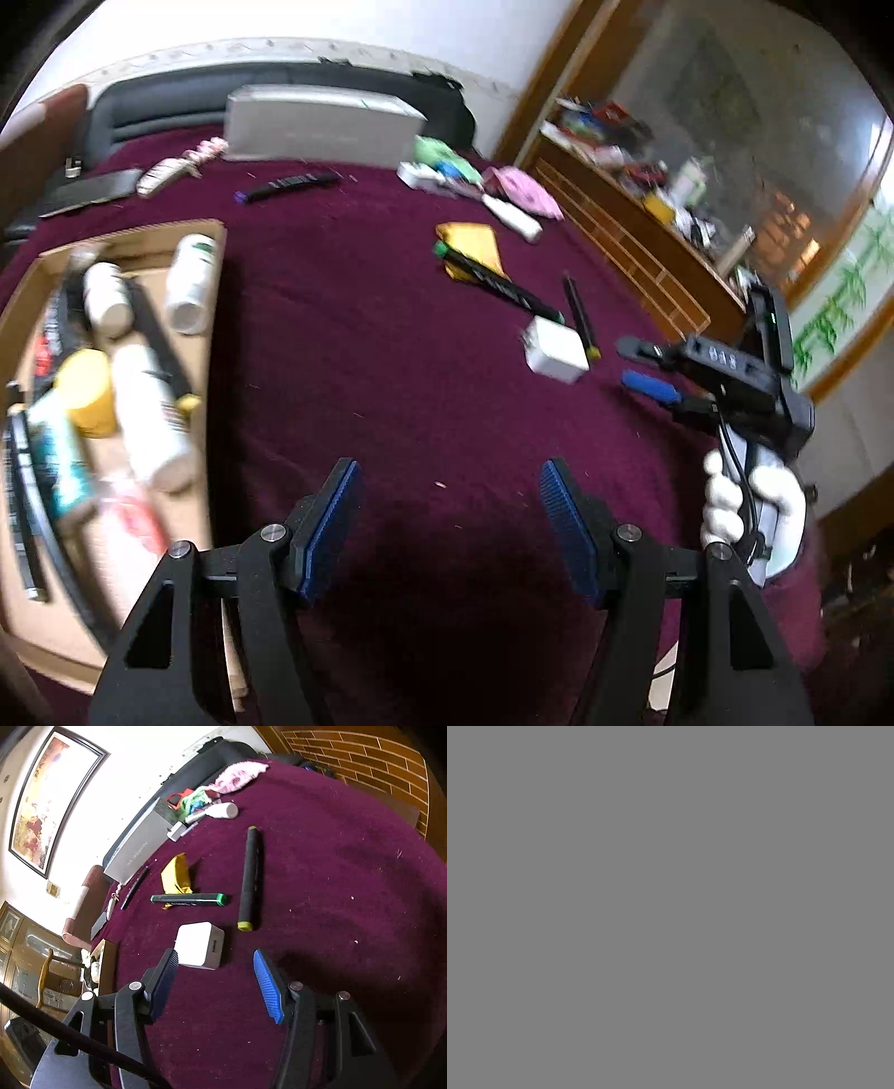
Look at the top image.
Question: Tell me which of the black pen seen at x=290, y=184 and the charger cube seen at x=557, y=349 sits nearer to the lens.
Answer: It's the charger cube.

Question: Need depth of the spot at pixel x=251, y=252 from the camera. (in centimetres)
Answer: It's about 26.7 centimetres away.

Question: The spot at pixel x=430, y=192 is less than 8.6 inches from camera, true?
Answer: No

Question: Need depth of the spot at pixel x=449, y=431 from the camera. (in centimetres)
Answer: Roughly 23.1 centimetres.

